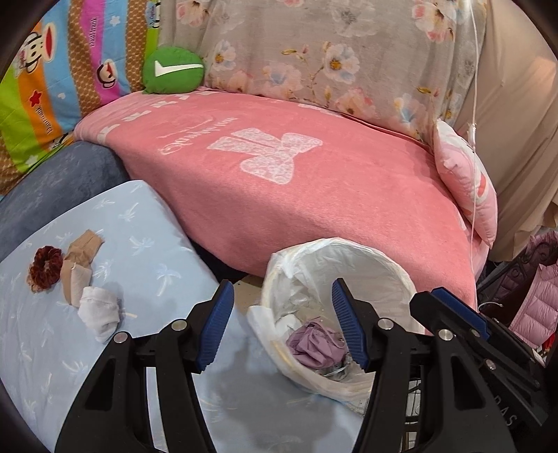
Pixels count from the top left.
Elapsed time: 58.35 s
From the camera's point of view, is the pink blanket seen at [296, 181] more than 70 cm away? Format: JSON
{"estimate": false}

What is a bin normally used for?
It is used for holding rubbish until it is thrown away.

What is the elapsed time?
58.35 s

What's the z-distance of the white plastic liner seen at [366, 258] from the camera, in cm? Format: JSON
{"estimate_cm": 35.3}

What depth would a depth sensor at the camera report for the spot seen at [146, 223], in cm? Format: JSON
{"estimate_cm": 32.6}

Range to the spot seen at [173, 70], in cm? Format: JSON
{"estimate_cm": 77.3}

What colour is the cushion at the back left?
Green

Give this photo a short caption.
Robot gripper tidying a bedroom

